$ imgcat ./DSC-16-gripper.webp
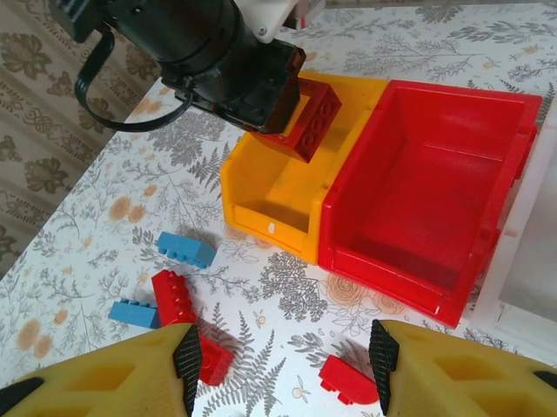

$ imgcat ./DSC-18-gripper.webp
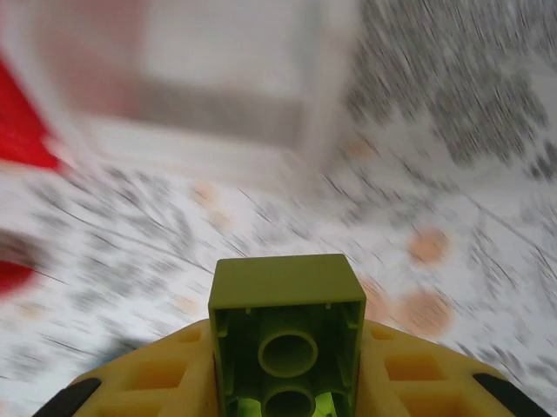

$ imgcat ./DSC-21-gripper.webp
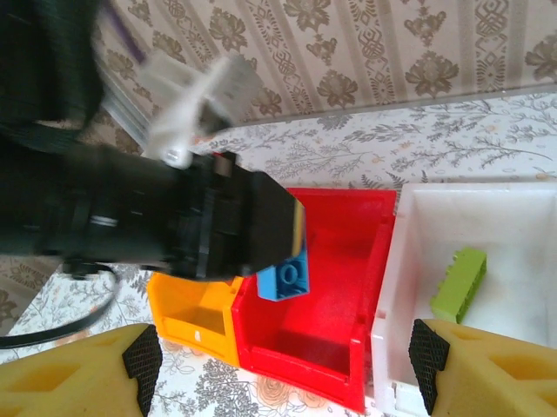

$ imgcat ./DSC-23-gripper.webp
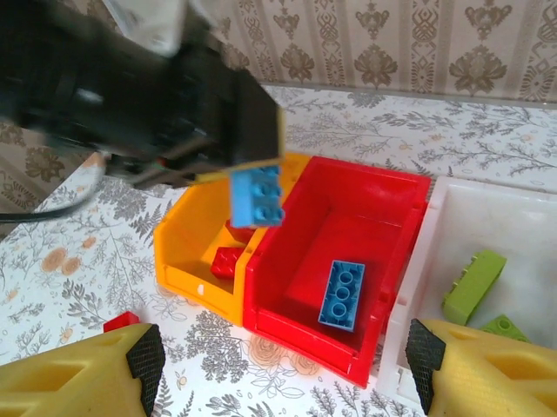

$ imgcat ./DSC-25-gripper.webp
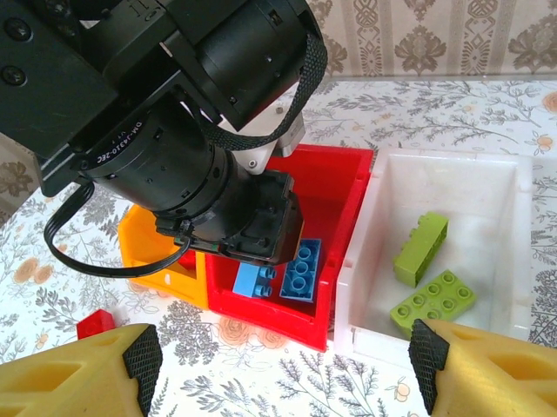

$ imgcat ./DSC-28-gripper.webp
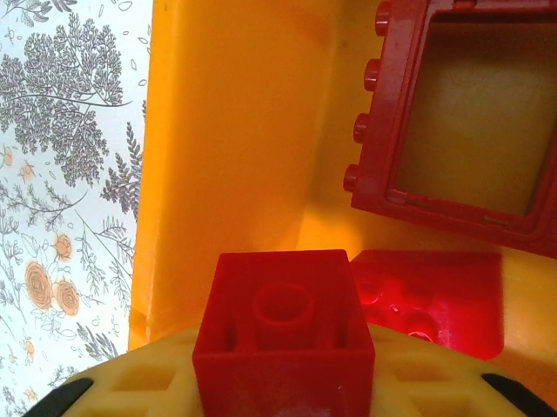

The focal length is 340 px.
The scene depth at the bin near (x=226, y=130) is 8.8 centimetres.
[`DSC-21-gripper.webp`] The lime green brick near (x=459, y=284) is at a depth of 27.6 centimetres.
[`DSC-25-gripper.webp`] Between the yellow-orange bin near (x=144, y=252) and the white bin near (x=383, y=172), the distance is 27.7 centimetres.
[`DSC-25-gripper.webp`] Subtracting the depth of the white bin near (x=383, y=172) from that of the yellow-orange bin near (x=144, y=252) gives 9.2 centimetres.
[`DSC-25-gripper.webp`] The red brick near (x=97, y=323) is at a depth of 36.7 centimetres.
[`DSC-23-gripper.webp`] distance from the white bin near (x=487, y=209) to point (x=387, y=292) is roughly 12.3 centimetres
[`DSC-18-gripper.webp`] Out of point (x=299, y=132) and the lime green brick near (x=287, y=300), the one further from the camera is point (x=299, y=132).
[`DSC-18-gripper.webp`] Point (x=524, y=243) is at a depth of 18.5 centimetres.
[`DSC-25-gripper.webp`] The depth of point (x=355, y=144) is 43.8 centimetres.
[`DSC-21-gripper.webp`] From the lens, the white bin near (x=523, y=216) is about 27.3 centimetres away.
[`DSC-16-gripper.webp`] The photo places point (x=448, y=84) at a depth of 38.2 centimetres.
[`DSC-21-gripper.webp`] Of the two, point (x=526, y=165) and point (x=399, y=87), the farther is point (x=399, y=87).
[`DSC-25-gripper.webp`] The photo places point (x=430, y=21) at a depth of 44.1 centimetres.
